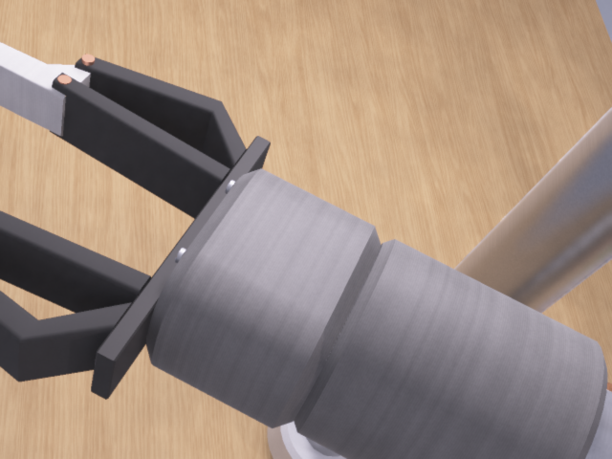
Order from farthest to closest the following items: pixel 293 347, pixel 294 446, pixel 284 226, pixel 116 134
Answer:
pixel 294 446, pixel 116 134, pixel 284 226, pixel 293 347

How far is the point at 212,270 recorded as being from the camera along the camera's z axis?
9.09 inches

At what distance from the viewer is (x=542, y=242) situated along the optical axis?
0.343m

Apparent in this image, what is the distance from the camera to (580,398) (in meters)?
0.226

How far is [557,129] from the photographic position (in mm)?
954

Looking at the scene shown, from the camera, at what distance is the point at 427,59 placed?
92.0 cm

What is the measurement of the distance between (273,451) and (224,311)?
1.334 feet

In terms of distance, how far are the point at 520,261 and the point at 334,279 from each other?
0.146 metres

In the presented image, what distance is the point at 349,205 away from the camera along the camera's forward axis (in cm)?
76.7

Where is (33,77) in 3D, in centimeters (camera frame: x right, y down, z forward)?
(-9.5, -5.3, 28.1)

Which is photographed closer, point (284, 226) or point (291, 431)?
point (284, 226)

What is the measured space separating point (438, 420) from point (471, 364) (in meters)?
0.018

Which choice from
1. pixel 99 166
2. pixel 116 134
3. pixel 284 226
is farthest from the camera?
pixel 99 166

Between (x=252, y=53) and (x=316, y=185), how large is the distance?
6.29 inches

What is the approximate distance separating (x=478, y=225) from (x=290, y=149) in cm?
21.2

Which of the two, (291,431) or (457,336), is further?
(291,431)

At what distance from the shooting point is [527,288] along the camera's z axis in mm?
365

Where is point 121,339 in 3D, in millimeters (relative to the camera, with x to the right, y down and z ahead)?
(-51, 31, 224)

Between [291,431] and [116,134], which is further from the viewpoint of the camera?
[291,431]

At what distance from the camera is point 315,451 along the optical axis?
23.28 inches

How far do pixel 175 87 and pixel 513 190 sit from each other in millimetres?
637

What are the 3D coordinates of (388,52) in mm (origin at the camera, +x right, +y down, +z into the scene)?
(93, -199, 899)

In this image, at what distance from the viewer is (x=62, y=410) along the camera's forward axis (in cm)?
56.8
